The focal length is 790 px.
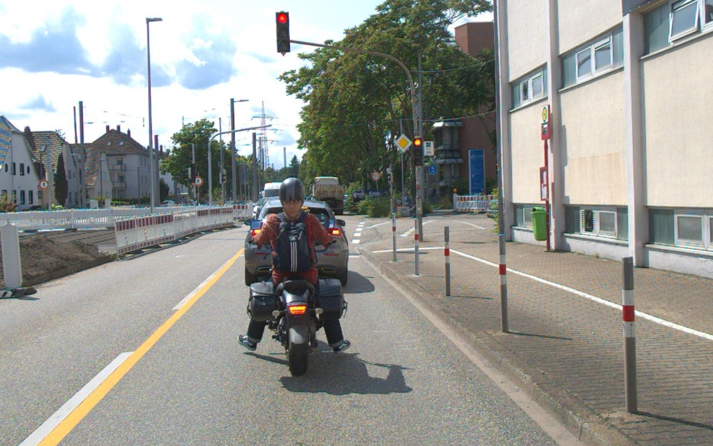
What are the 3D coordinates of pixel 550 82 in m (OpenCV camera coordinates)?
(4.47, -3.10, 18.40)

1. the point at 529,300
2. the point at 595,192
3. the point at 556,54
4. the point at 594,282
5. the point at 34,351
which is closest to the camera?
the point at 34,351

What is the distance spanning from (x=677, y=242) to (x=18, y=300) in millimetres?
10793

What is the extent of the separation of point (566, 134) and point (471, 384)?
12.3m

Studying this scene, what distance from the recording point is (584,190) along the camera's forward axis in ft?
55.6

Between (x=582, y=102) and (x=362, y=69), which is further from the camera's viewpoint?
(x=362, y=69)

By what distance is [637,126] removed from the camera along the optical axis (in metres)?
14.0

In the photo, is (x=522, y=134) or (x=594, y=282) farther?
(x=522, y=134)

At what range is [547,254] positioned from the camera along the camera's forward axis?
17.5 metres

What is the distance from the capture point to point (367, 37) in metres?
57.6

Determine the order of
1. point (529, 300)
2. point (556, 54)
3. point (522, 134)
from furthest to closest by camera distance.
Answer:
1. point (522, 134)
2. point (556, 54)
3. point (529, 300)

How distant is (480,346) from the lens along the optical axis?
801 centimetres

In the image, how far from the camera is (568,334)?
793cm

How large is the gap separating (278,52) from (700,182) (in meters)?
13.8

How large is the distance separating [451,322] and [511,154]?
542 inches

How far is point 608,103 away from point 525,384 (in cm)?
1030

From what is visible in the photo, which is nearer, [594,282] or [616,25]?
[594,282]

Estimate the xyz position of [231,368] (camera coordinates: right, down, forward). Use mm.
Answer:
(-1102, 1225, 6993)

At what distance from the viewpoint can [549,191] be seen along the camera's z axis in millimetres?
18374

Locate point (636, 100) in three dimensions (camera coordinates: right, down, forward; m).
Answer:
(4.91, -2.04, 14.02)

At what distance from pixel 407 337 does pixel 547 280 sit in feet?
15.4

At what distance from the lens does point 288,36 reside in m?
23.1

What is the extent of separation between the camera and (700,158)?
12122mm
